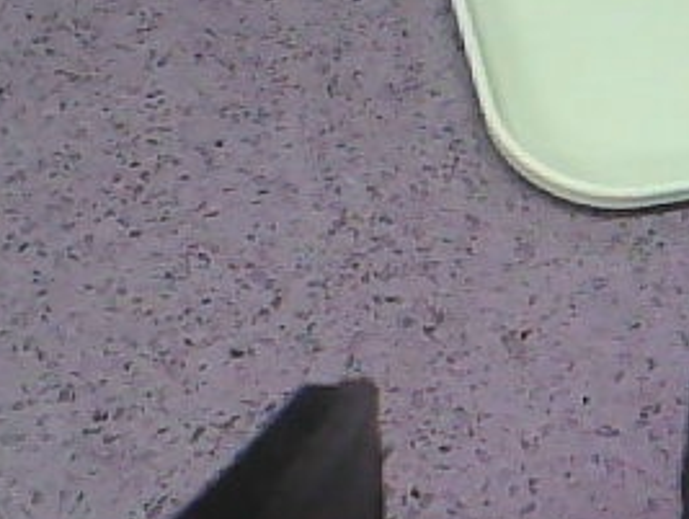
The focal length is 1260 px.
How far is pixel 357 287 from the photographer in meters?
0.307

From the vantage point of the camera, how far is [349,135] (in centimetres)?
33.1

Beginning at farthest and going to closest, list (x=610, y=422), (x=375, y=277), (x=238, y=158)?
1. (x=238, y=158)
2. (x=375, y=277)
3. (x=610, y=422)

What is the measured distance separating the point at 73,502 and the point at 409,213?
101mm

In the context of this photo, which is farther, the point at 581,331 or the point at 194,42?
the point at 194,42

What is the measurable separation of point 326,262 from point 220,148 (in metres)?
0.044

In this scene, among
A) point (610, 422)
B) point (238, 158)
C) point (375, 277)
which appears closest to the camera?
point (610, 422)

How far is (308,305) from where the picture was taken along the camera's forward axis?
1.002 feet

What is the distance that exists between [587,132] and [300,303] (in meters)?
0.087

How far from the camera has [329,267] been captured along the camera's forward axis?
0.311m

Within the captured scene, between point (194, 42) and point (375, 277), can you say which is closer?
point (375, 277)

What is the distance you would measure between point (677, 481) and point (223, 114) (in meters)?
0.149

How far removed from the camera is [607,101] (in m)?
0.332

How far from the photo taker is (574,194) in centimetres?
30.7

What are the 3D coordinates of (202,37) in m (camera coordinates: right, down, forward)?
(-0.038, -0.061, 0.351)

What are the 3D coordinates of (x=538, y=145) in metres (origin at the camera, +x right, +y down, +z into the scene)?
(0.050, -0.029, 0.324)

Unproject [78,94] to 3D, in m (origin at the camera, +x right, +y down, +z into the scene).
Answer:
(-0.068, -0.043, 0.342)

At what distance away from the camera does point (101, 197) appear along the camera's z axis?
32.4 centimetres

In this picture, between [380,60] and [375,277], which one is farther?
[380,60]

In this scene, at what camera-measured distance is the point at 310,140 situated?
1.087ft

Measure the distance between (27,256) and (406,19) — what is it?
11.8cm

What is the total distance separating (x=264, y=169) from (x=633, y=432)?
11.4 cm

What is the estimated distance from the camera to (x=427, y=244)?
0.313 meters
